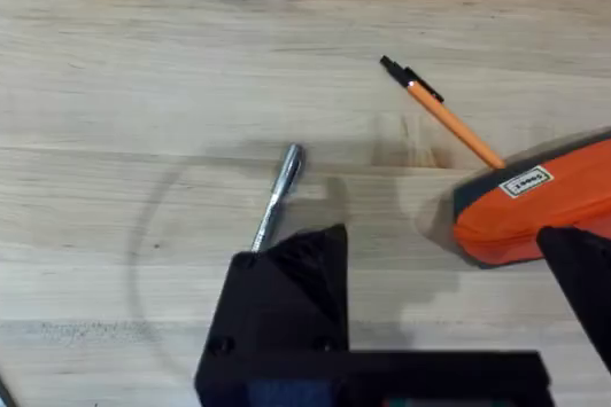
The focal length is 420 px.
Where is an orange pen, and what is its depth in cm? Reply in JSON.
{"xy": [407, 78], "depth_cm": 35.9}
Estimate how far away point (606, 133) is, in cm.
38.7
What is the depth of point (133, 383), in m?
0.347
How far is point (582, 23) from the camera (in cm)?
38.0
